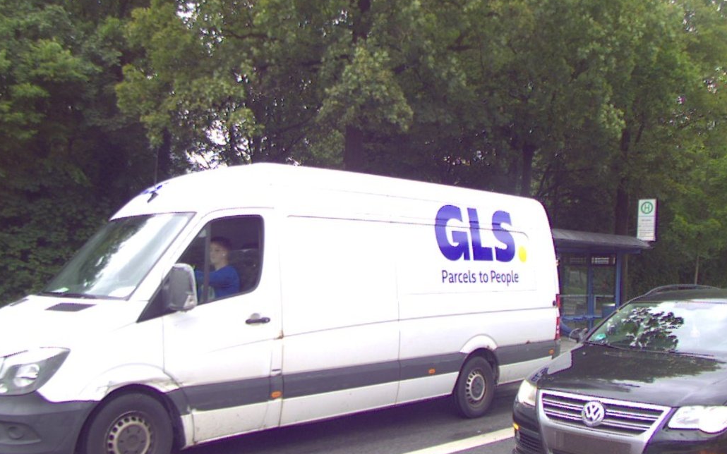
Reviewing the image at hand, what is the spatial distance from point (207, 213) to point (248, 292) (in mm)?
713

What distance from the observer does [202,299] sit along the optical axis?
5.15 metres

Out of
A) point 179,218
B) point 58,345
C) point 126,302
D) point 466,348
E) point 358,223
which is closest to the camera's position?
point 58,345

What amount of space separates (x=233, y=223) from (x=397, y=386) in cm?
225

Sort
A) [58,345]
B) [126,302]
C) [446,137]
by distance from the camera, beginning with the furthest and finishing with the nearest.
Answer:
1. [446,137]
2. [126,302]
3. [58,345]

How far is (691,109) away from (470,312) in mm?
17208

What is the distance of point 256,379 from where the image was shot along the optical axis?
5674 millimetres

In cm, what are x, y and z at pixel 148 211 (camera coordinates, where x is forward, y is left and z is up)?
(606, 190, 13)

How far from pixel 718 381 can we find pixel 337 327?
3065 millimetres

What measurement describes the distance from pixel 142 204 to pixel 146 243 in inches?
50.7

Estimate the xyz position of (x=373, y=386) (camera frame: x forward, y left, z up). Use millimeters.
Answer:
(6682, -91, -1481)

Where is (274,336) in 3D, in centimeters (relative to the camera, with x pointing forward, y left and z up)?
(584, 76, -90)

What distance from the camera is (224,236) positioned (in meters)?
6.75

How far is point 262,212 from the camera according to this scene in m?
6.00

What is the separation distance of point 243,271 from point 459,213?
292cm

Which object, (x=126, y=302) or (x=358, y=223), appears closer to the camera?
(x=126, y=302)

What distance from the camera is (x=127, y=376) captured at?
4.88m

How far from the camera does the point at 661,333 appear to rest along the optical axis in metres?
7.08

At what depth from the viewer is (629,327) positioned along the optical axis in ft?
23.0

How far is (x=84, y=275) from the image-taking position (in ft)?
21.0

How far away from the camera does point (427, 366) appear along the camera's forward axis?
23.7 feet

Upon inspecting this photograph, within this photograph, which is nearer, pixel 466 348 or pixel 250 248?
pixel 250 248

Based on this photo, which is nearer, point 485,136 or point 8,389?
point 8,389
